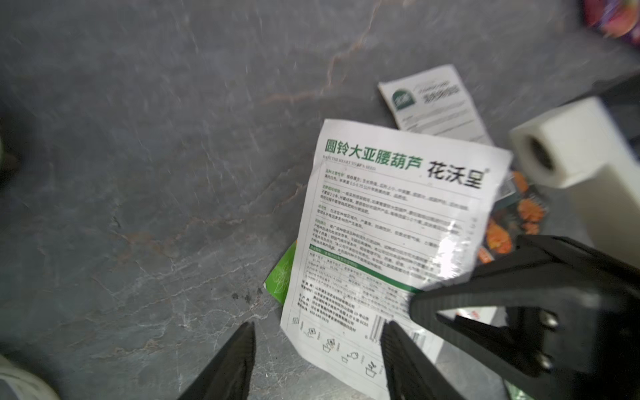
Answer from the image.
Question: Is the point at (x=222, y=176) or the point at (x=383, y=376) the nearer one?
Answer: Looks like the point at (x=383, y=376).

Question: ok so the point at (x=457, y=256) and the point at (x=225, y=253), which one is further away from the camera in this shot
Answer: Probably the point at (x=225, y=253).

Question: what depth is the point at (x=165, y=320) at
I need it in millimeters.
Answer: The point at (x=165, y=320) sits about 182mm away.

Question: How far is the point at (x=498, y=124) from me, looking through this camera (millimeters)?
Answer: It's about 278mm away.

Question: How long would a straight line from the point at (x=498, y=124) to the point at (x=165, y=320) be (millimeters)?
Answer: Roughly 405mm.

Question: Give an estimate of the distance between the point at (x=457, y=256) and the point at (x=562, y=233). I need it in millimeters.
Answer: ~239mm

Question: How far is the point at (x=383, y=376) away from the point at (x=222, y=176) (millimeters)?
Answer: Around 203mm.

Question: i need the depth for the point at (x=562, y=233)
I need it in millimeters.
Answer: Roughly 260mm.

